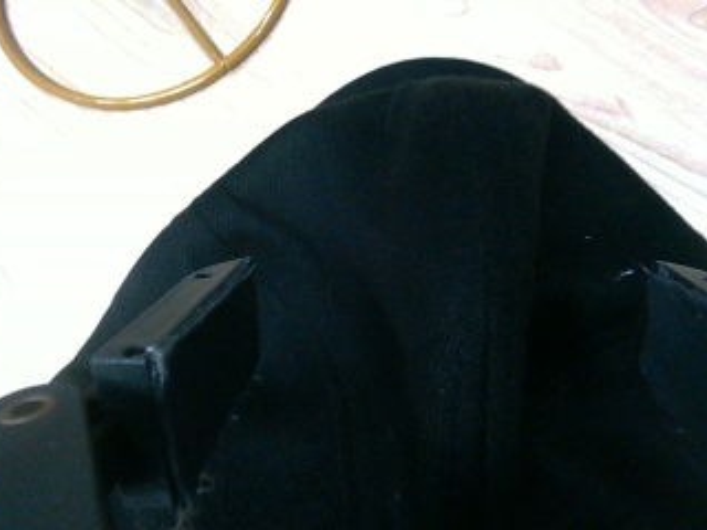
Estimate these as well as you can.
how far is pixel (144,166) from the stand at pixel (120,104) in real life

35 mm.

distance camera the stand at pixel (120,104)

240 mm.

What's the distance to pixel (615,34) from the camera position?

207 mm.

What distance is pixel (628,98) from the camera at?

201 mm.

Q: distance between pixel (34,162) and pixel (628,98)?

278 mm.

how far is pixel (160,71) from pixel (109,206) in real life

70 mm.

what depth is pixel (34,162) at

244 mm.

